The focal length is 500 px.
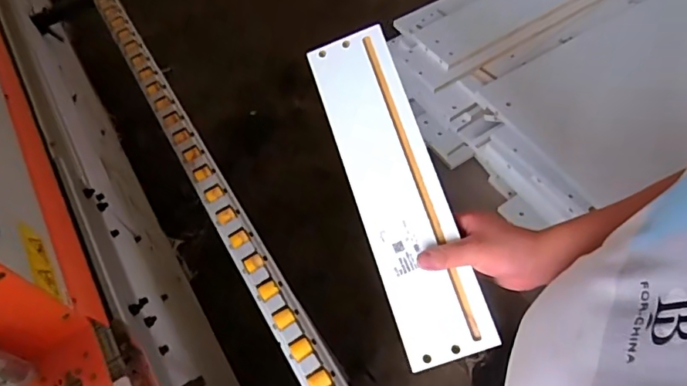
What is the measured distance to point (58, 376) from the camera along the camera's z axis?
0.61 metres

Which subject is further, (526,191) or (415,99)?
(415,99)

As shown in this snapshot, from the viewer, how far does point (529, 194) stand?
1115 millimetres

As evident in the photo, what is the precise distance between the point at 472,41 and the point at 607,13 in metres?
0.36

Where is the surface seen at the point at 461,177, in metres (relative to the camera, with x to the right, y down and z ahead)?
(0.319, -0.041, 1.326)

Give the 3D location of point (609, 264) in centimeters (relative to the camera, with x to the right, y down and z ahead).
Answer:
(17.9, 4.8, 32.9)

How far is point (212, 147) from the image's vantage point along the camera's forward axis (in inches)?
70.94

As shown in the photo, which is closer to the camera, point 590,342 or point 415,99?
point 590,342

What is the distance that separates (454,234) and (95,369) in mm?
449

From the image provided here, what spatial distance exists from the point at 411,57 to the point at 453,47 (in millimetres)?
105

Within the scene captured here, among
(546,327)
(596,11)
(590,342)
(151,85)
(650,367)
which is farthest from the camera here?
(596,11)

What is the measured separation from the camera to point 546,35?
121.3 cm

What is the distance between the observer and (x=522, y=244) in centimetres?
52.3

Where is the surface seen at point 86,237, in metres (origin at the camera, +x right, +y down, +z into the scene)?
(-0.401, 0.069, 0.807)

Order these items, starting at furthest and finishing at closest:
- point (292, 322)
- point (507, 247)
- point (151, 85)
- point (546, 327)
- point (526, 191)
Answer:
1. point (526, 191)
2. point (151, 85)
3. point (292, 322)
4. point (507, 247)
5. point (546, 327)

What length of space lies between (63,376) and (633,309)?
1.997ft

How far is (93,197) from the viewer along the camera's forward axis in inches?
38.02

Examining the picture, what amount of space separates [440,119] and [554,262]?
0.89 m

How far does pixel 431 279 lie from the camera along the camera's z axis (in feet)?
1.79

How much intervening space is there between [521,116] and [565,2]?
1.303 ft

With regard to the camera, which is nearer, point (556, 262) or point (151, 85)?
point (556, 262)

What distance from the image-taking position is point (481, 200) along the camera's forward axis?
1315 millimetres

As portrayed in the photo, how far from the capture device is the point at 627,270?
0.999 ft
